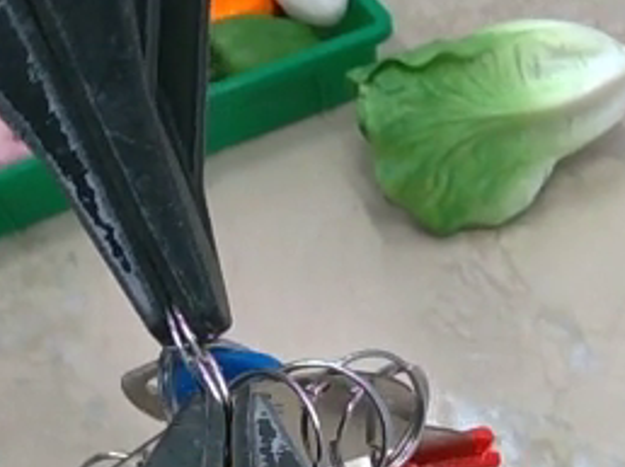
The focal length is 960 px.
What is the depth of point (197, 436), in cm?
11.8
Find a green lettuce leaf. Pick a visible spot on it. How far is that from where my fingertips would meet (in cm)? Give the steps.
Where the fingertips would meet: at (230, 405), depth ≈ 14.9 cm
Green lettuce leaf: at (471, 119), depth ≈ 57.9 cm
Forward = object depth − fingertip depth = 57.9 − 14.9 = 43.0 cm
Right of the fingertips ≈ 14.2 cm
Down from the fingertips ≈ -12.2 cm
Distance = √(forward² + right² + down²) = √(43.0² + 14.2² + (-12.2)²) = 46.9 cm
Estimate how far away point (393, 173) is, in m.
0.598
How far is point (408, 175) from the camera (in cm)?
59.5
